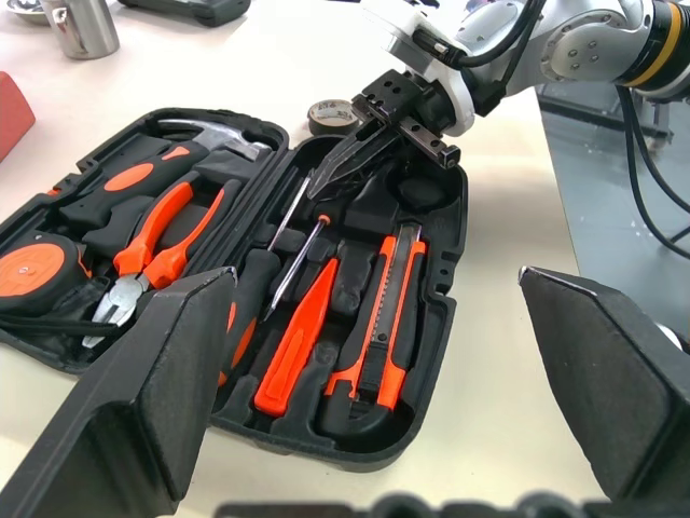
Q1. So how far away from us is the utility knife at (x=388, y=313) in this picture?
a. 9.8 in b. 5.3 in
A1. a

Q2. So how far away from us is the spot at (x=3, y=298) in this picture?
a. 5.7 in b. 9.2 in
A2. b

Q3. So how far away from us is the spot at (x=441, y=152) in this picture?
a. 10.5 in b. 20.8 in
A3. a

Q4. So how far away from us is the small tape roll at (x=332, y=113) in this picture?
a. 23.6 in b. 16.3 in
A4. b

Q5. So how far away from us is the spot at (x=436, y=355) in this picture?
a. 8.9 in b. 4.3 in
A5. a

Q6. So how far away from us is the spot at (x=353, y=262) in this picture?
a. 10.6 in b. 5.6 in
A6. a

